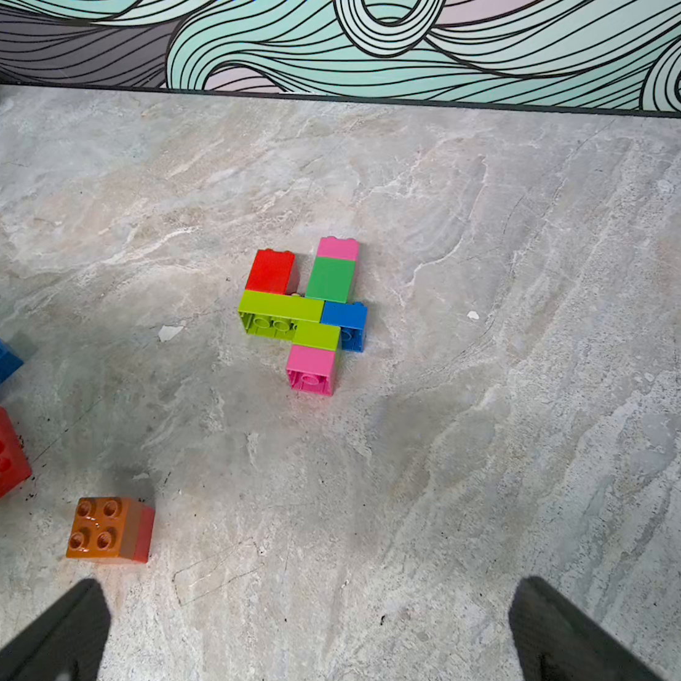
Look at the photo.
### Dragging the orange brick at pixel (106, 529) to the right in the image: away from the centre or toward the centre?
toward the centre

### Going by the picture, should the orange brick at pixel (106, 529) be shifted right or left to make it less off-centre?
right

